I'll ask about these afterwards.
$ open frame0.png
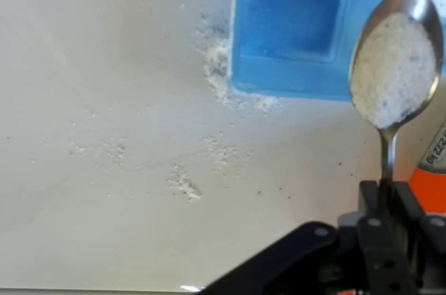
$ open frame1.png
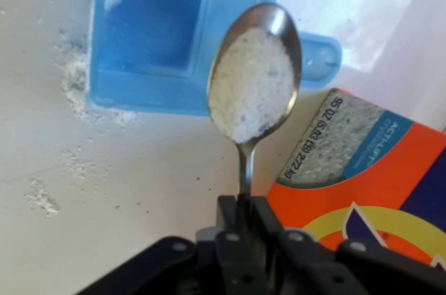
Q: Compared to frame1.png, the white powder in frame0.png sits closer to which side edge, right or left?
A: right
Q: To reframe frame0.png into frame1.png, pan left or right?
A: right
